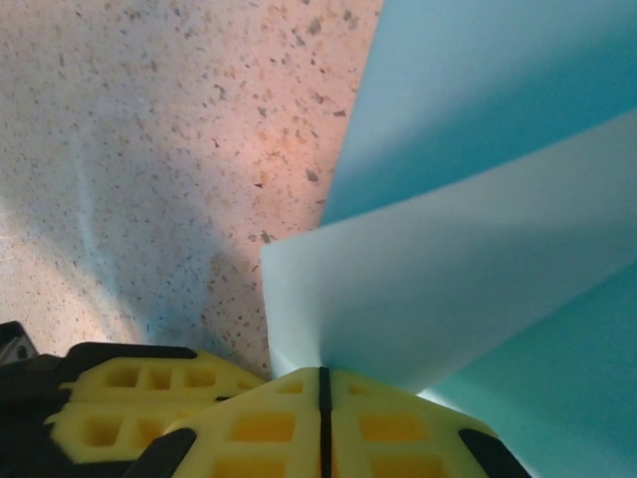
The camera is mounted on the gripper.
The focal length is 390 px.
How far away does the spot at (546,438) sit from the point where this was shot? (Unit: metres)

It's roughly 0.079 m from the lens.

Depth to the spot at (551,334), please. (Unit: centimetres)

It's 7.5 cm away.

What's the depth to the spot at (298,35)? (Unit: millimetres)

95 mm.

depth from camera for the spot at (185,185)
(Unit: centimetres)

Around 13.6 cm.

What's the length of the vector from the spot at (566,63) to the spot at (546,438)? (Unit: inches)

It's about 2.8 in.

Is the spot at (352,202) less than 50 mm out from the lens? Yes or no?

No

